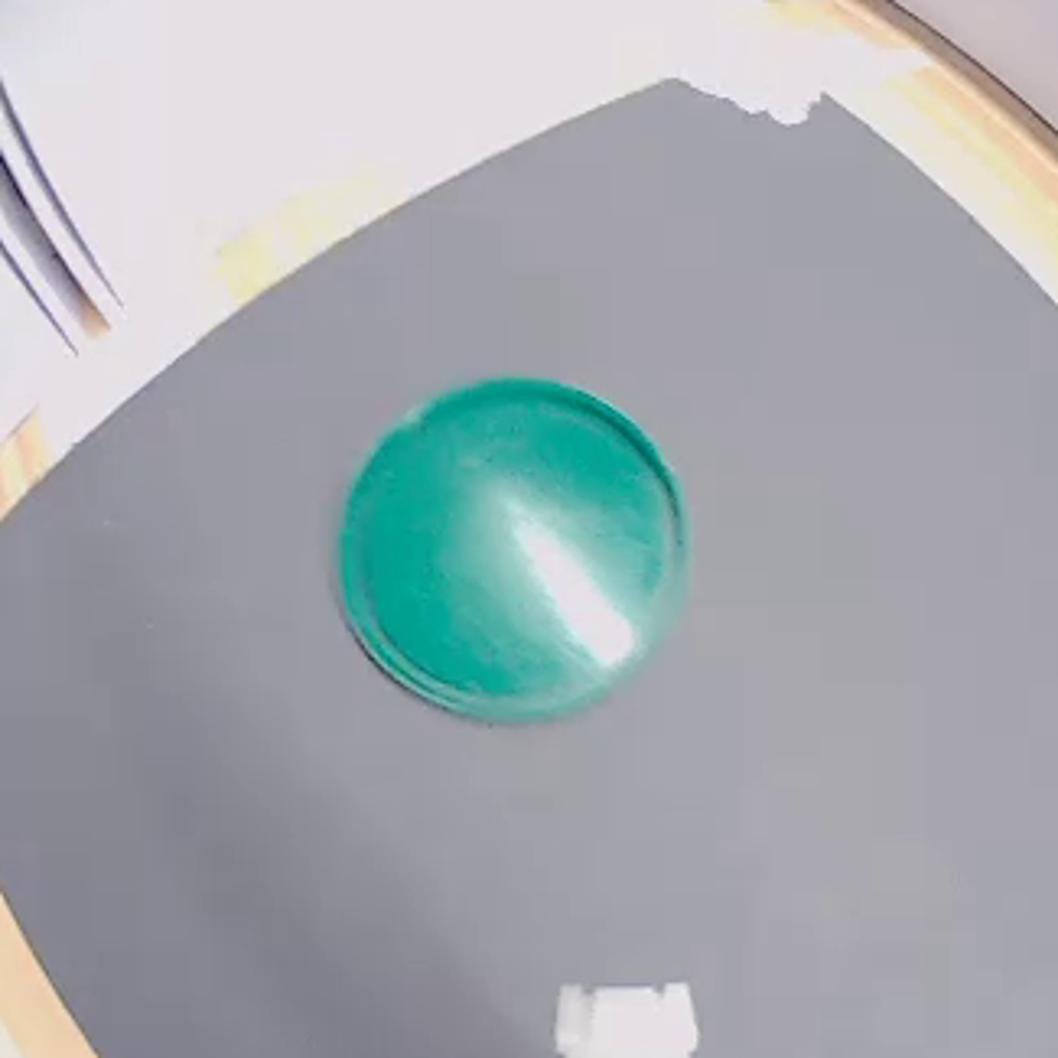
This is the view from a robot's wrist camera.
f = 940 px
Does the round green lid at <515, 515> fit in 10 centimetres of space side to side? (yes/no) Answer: yes
